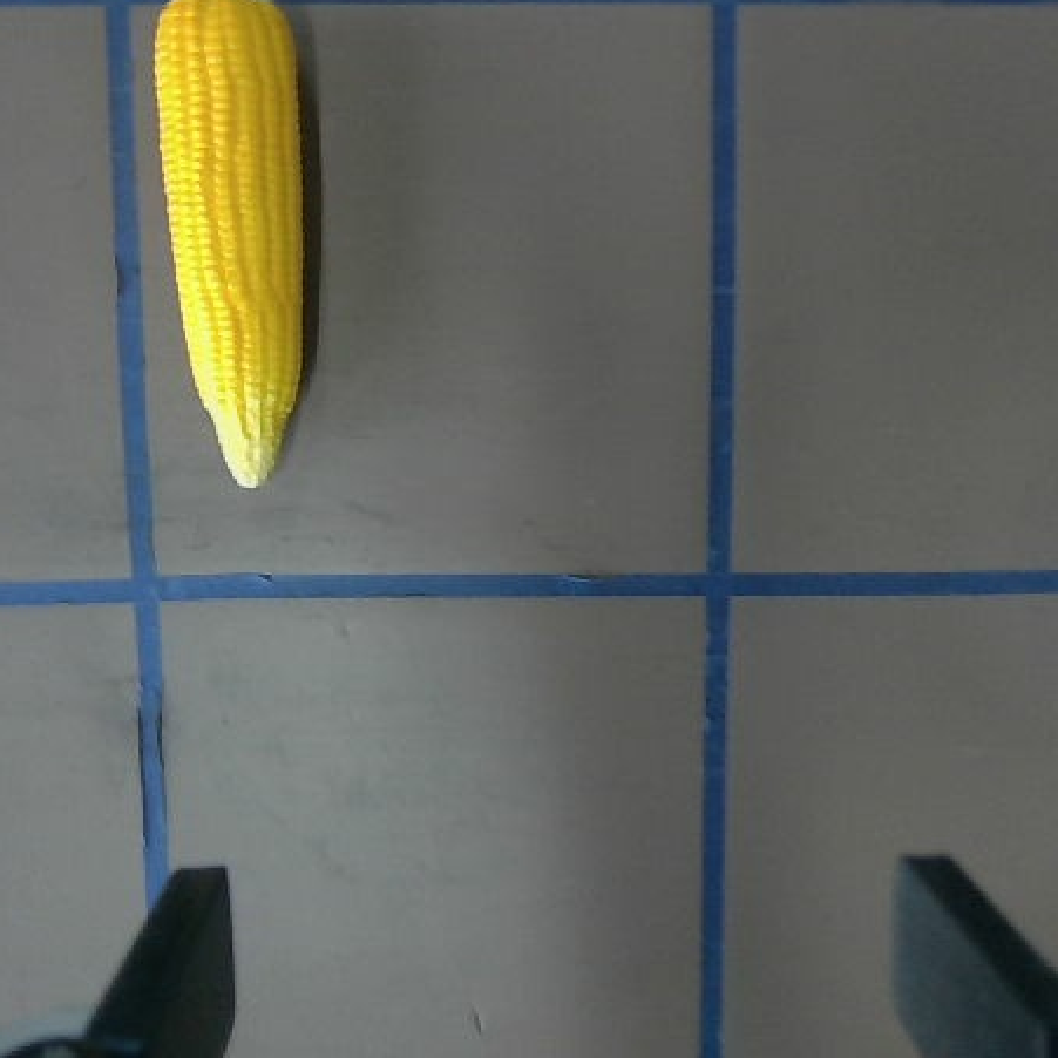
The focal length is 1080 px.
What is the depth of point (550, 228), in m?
0.437
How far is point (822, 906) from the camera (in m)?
0.471
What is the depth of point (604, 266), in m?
0.439
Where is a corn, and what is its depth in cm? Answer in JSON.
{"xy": [224, 50], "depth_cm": 38.9}
